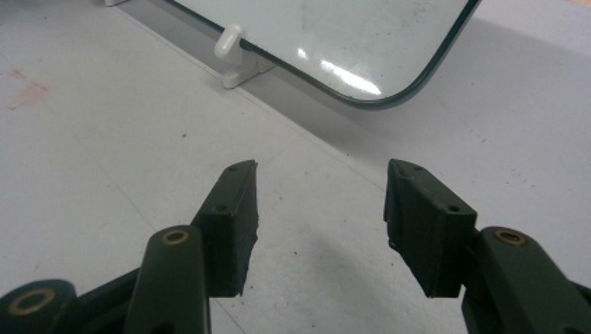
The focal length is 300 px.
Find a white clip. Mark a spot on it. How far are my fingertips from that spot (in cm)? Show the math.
Where the fingertips would meet: at (318, 184), depth ≈ 11.2 cm
White clip: at (252, 64), depth ≈ 20.4 cm
Forward = object depth − fingertip depth = 20.4 − 11.2 = 9.2 cm
Right of the fingertips ≈ -3.7 cm
Down from the fingertips ≈ -7.5 cm
Total distance = √(forward² + right² + down²) = √(9.2² + (-3.7)² + (-7.5)²) = 12.4 cm
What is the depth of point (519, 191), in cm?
15.8
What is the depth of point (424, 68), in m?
0.14
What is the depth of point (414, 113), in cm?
19.2
